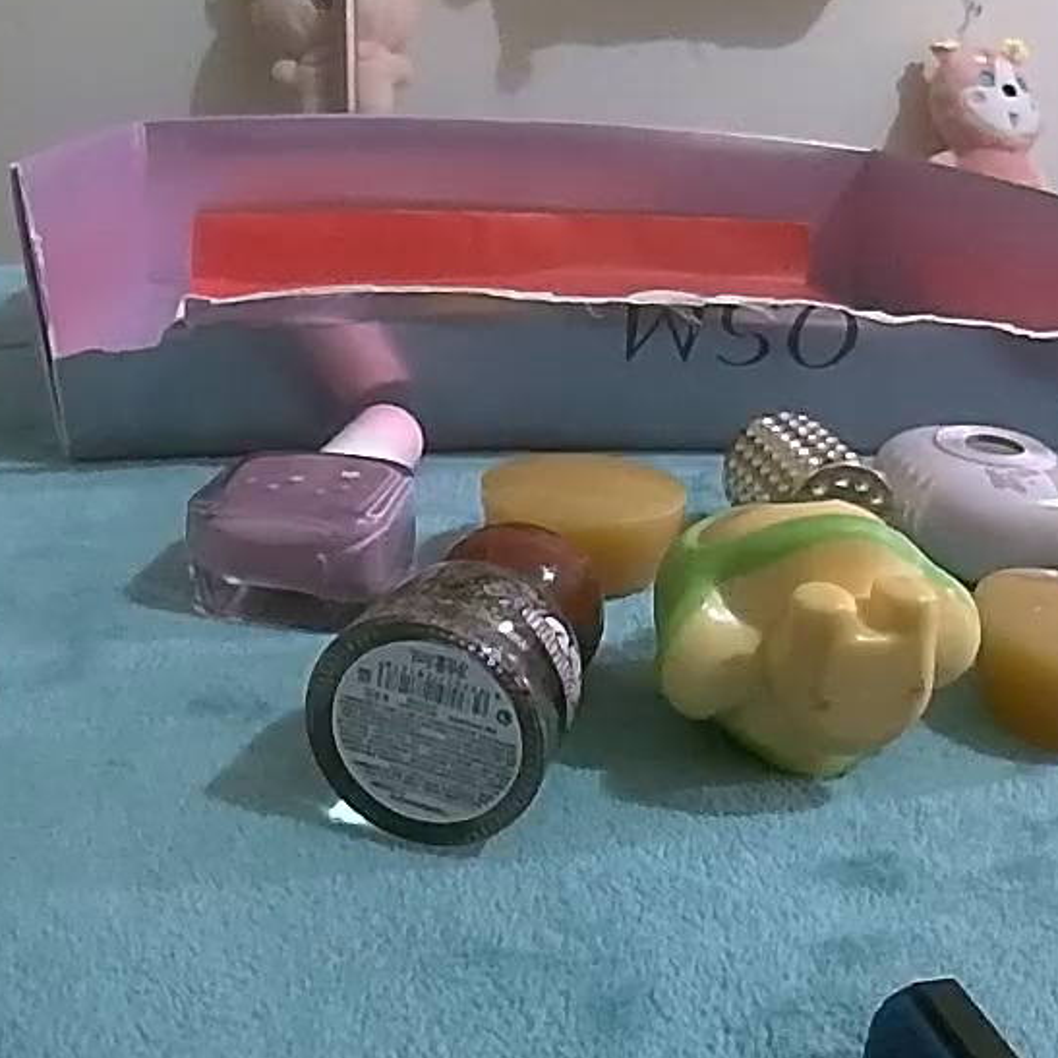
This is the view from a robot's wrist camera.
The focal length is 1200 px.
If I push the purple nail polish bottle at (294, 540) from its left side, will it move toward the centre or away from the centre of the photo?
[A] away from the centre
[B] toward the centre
B
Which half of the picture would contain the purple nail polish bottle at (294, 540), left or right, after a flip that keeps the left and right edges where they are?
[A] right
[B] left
B
